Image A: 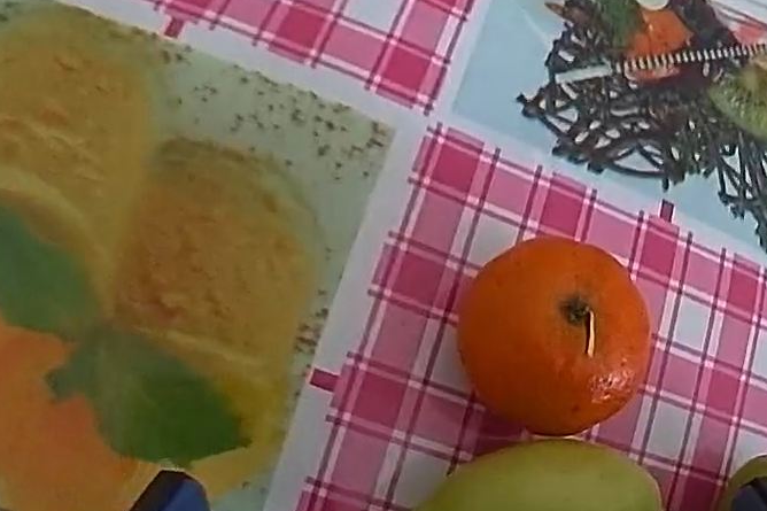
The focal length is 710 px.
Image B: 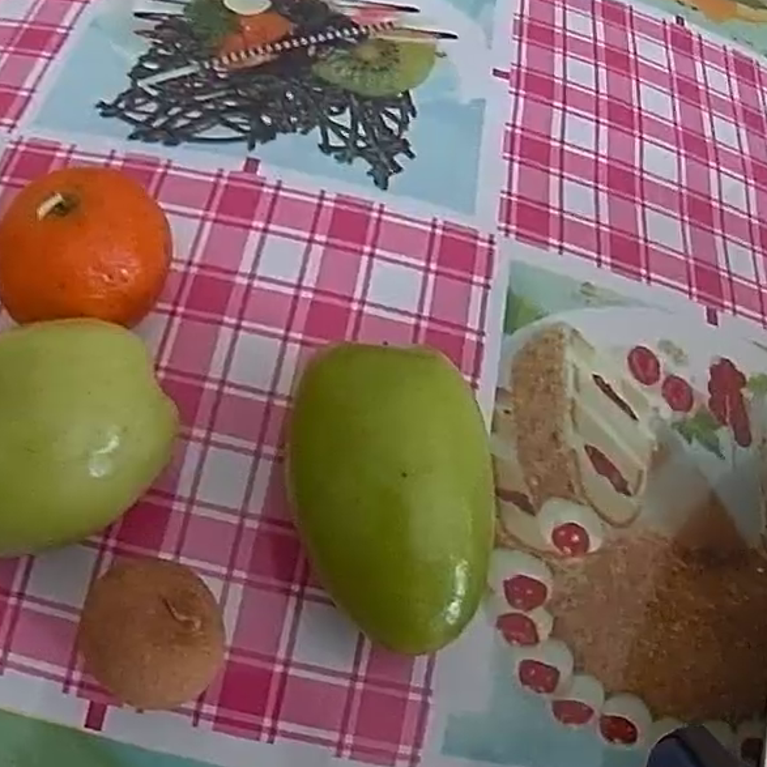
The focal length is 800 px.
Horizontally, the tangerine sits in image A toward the right.
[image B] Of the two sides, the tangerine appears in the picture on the left.
